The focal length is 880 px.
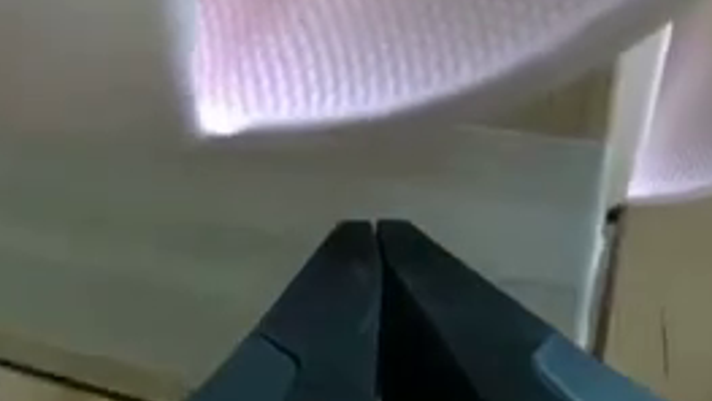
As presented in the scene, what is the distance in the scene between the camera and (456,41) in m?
0.097

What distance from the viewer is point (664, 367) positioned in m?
0.261

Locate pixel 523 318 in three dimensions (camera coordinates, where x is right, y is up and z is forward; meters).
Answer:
(0.015, -0.010, 0.081)

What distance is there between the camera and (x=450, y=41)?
9.7 cm

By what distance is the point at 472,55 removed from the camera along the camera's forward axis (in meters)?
0.097

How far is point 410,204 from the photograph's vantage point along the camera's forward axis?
11.7 centimetres

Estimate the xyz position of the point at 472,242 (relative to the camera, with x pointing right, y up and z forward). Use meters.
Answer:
(0.015, -0.005, 0.117)

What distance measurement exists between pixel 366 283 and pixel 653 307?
7.50 inches

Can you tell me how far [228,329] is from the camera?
0.129m

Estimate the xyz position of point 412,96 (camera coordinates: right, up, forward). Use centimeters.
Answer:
(0.6, 1.2, 9.8)

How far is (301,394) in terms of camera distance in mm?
66

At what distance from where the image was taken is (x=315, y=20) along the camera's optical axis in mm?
99

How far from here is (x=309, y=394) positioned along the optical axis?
0.066 metres
